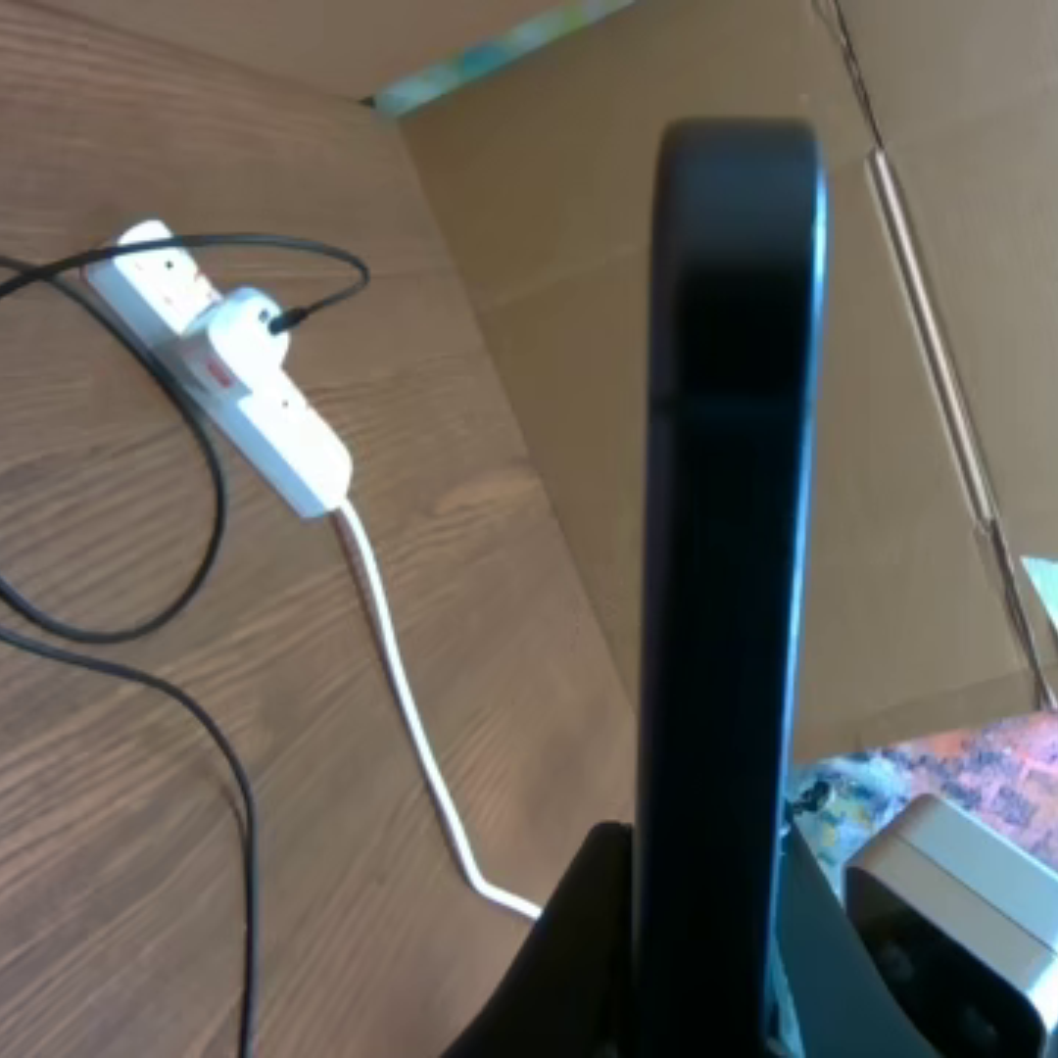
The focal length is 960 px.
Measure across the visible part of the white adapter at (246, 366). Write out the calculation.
Actual span ≈ 18.6 cm
Opposite edges: (142, 253), (347, 475)
Apparent span = √((347 − 142)² + (475 − 253)²) = 302 px
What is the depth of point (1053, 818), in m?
1.052
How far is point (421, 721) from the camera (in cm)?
70.5
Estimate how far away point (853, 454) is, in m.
0.984
